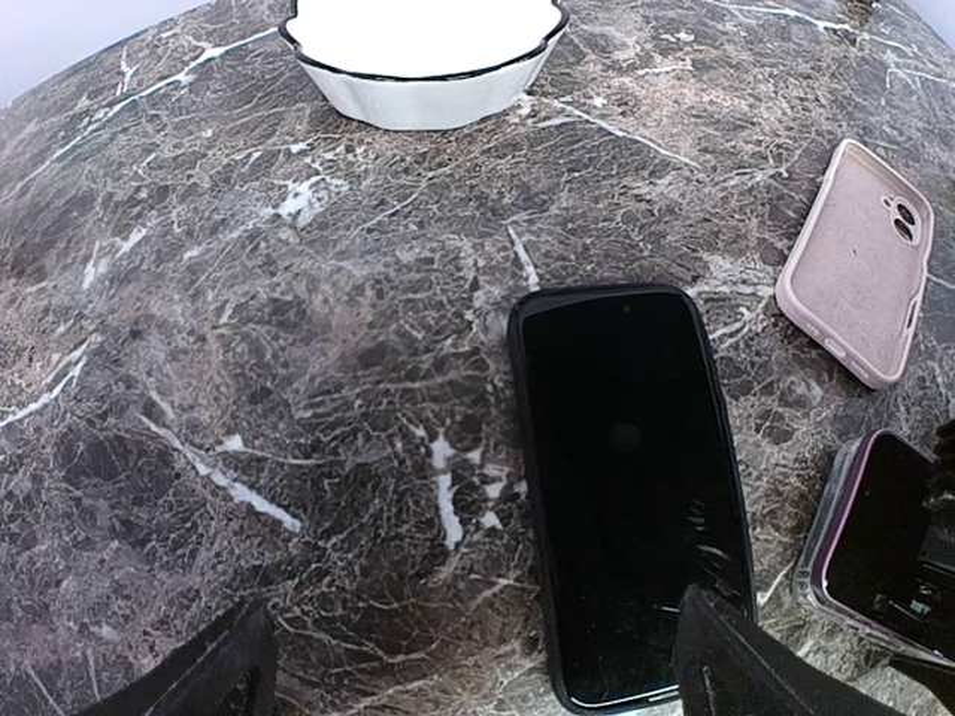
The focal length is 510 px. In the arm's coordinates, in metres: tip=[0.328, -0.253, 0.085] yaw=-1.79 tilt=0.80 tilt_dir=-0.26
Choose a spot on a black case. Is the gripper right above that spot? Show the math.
Black case: pixel (548, 299)
Going straight down, the gripper lands at: (469, 602)
Gap right in the picture ≈ 0.030 m
Gap up in the picture ≈ 0.105 m
Picture right, in the arm's axes = (cos(yaw), sin(yaw)) = (cos(-1.79), sin(-1.79)) = (-0.217, -0.976)
Picture up, in the arm's axes = (-sin(yaw), cos(yaw)) = (0.976, -0.217)
Move = gap right × picture right + gap up × picture up = 0.030 × (-0.217, -0.976) + 0.105 × (0.976, -0.217) = (0.096, -0.052) m
New position = tip + move = (0.328, -0.253) + (0.096, -0.052) = (0.424, -0.305) m
Distance to move = √(0.096² + (-0.052)²) = 0.109 m
Lined up (within 0.02 m)? 0.109 ≥ 0.02, so no
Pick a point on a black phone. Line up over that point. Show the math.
Black phone: pixel (637, 510)
Going straight down, the gripper lands at: (469, 602)
Gap right in the picture ≈ 0.056 m
Gap up in the picture ≈ 0.028 m
Picture right, in the arm's axes = (cos(yaw), sin(yaw)) = (cos(-1.79), sin(-1.79)) = (-0.217, -0.976)
Picture up, in the arm's axes = (-sin(yaw), cos(yaw)) = (0.976, -0.217)
Move = gap right × picture right + gap up × picture up = 0.056 × (-0.217, -0.976) + 0.028 × (0.976, -0.217) = (0.015, -0.061) m
New position = tip + move = (0.328, -0.253) + (0.015, -0.061) = (0.343, -0.314) m
Distance to move = √(0.015² + (-0.061)²) = 0.063 m
Lined up before the move (within 0.02 m)? 0.063 ≥ 0.02, so no
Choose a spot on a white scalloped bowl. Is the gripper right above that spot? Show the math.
White scalloped bowl: pixel (493, 41)
Going straight down, the gripper lands at: (469, 602)
Gap right in the picture ≈ 0.018 m
Gap up in the picture ≈ 0.261 m
Picture right, in the arm's axes = (cos(yaw), sin(yaw)) = (cos(-1.79), sin(-1.79)) = (-0.217, -0.976)
Picture up, in the arm's axes = (-sin(yaw), cos(yaw)) = (0.976, -0.217)
Move = gap right × picture right + gap up × picture up = 0.018 × (-0.217, -0.976) + 0.261 × (0.976, -0.217) = (0.251, -0.074) m
New position = tip + move = (0.328, -0.253) + (0.251, -0.074) = (0.579, -0.327) m
Distance to move = √(0.251² + (-0.074)²) = 0.262 m
Lined up (within 0.02 m)? 0.262 ≥ 0.02, so no
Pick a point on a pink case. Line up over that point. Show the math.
Pink case: pixel (851, 287)
Going straight down, the gripper lands at: (469, 602)
Gap right in the picture ≈ 0.187 m
Gap up in the picture ≈ 0.120 m
Picture right, in the arm's axes = (cos(yaw), sin(yaw)) = (cos(-1.79), sin(-1.79)) = (-0.217, -0.976)
Picture up, in the arm's axes = (-sin(yaw), cos(yaw)) = (0.976, -0.217)
Move = gap right × picture right + gap up × picture up = 0.187 × (-0.217, -0.976) + 0.120 × (0.976, -0.217) = (0.077, -0.209) m
New position = tip + move = (0.328, -0.253) + (0.077, -0.209) = (0.405, -0.462) m
Distance to move = √(0.077² + (-0.209)²) = 0.223 m
Lined up before the move (within 0.02 m)? 0.223 ≥ 0.02, so no
